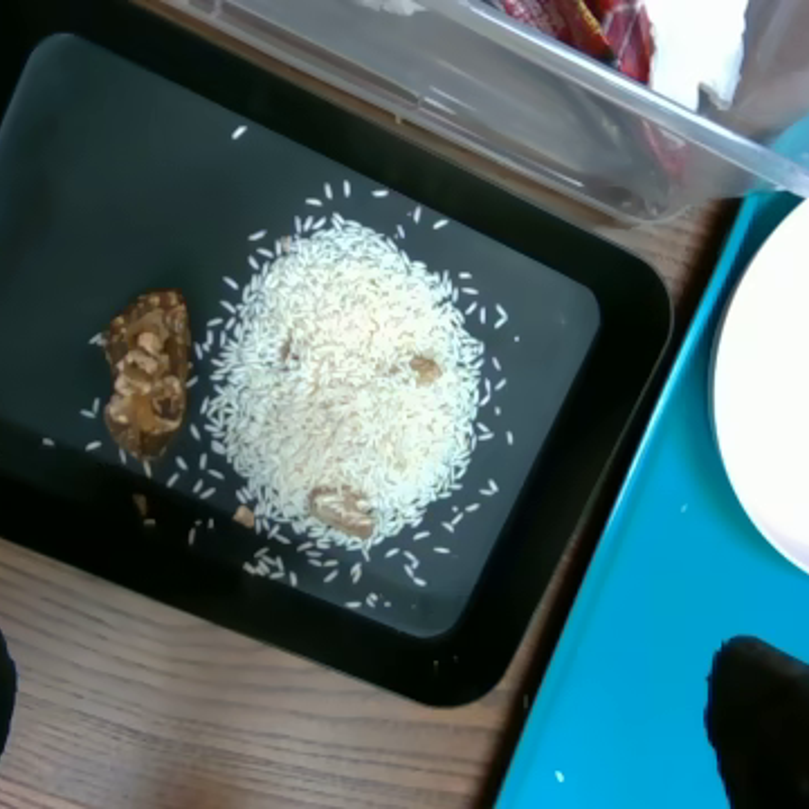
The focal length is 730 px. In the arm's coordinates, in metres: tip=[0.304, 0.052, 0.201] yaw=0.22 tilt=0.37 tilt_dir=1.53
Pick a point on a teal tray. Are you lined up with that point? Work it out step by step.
Teal tray: pixel (688, 585)
Spot straight below the gripper: (311, 440)
Gap right in the picture ≈ 0.167 m
Gap up in the picture ≈ -0.067 m
Picture right, in the arm's axes = (cos(yaw), sin(yaw)) = (cos(0.22), sin(0.22)) = (0.976, 0.218)
Picture up, in the arm's axes = (-sin(yaw), cos(yaw)) = (-0.218, 0.976)
Move = gap right × picture right + gap up × picture up = 0.167 × (0.976, 0.218) + (-0.067) × (-0.218, 0.976) = (0.178, -0.029) m
New position = tip + move = (0.304, 0.052) + (0.178, -0.029) = (0.482, 0.023) m
Length of the move = √(0.178² + (-0.029)²) = 0.180 m
Lined up (within 0.02 m)? 0.180 ≥ 0.02, so no
